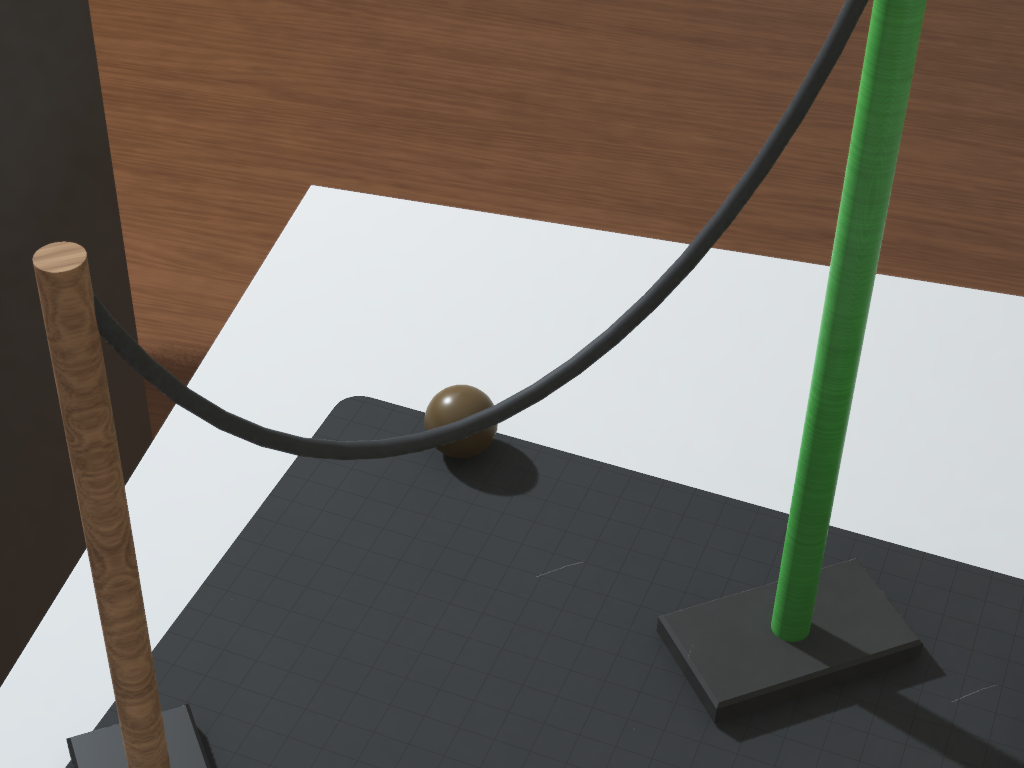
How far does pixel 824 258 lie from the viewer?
2.298 m

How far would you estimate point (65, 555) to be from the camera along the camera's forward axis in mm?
1341

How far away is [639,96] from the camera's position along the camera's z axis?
8.555 ft

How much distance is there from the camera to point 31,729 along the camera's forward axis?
0.874 metres

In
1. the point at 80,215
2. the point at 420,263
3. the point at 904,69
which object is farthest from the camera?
the point at 80,215

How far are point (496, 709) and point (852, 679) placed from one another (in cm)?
18.3

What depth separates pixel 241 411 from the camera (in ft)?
3.487

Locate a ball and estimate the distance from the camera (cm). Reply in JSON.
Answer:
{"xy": [456, 409], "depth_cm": 100.5}

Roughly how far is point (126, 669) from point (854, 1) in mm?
398

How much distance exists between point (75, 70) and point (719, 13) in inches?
69.11

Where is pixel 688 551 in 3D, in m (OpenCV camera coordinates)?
(0.098, 0.093, 0.977)

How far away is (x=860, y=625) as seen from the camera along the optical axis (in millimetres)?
916

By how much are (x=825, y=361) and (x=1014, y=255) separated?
1.612 m

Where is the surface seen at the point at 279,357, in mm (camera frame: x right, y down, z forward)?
(-145, -17, 1104)

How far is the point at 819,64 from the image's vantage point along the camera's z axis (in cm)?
68.9

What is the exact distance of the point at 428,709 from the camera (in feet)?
2.910

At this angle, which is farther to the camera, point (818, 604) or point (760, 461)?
point (760, 461)

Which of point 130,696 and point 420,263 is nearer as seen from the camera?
point 130,696
